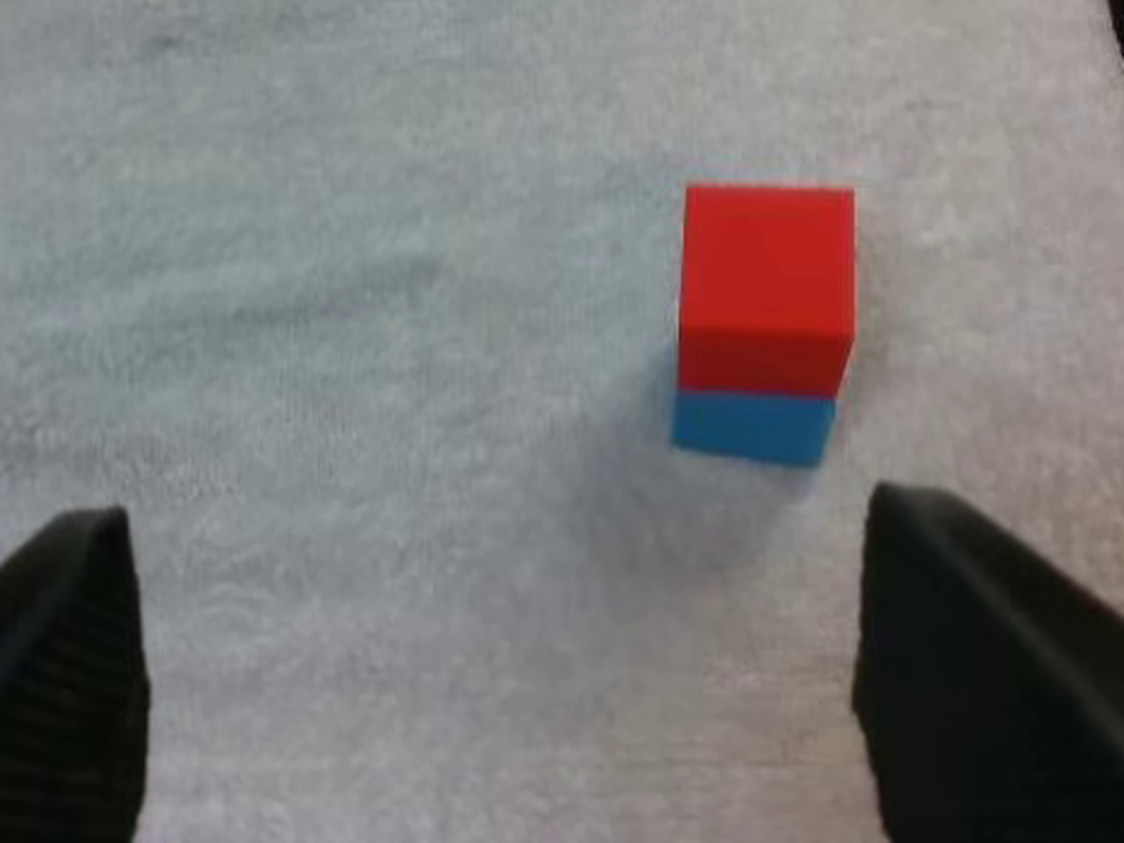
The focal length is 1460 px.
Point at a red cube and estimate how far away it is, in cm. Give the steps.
Pixel: (768, 287)
Endpoints: (764, 394), (770, 190)
Apparent span = √((770 − 764)² + (394 − 190)²) = 204 px
Physical span ≈ 5.1 cm
Depth = focal length × physical span / apparent span = 1460 × 5.1 / 204 = 36.5 cm
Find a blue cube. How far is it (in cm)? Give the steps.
Pixel: (754, 427)
Endpoints: (672, 425), (828, 433)
Apparent span = √((828 − 672)² + (433 − 425)²) = 156 px
Physical span ≈ 4.0 cm
Depth = focal length × physical span / apparent span = 1460 × 4.0 / 156 = 37.4 cm
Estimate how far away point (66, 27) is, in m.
0.493
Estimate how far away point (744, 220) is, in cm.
34.7
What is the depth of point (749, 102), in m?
0.449
